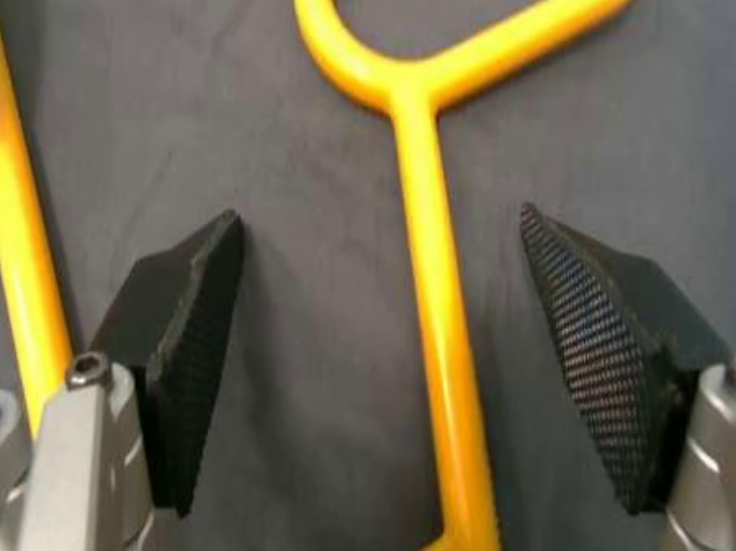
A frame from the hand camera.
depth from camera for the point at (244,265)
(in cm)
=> Approximately 15.1 centimeters.
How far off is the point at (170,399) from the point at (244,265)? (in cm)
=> ~6.5 centimeters
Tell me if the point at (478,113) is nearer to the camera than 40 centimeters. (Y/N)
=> Y.
